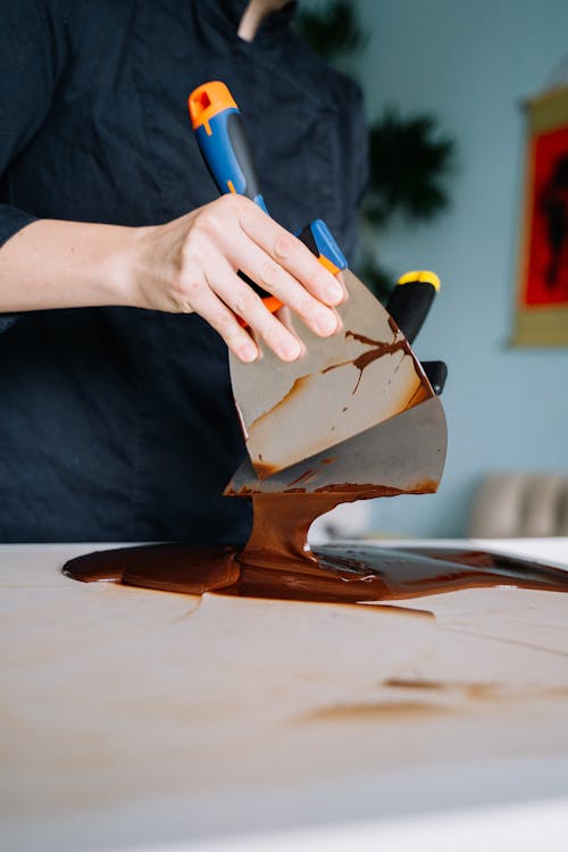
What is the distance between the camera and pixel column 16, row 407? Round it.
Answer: In this image, the depth of pixel column 16, row 407 is roughly 41 inches.
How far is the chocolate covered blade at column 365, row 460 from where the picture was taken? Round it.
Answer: The depth of the chocolate covered blade at column 365, row 460 is 35 inches.
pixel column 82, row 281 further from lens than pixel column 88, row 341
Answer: Nope
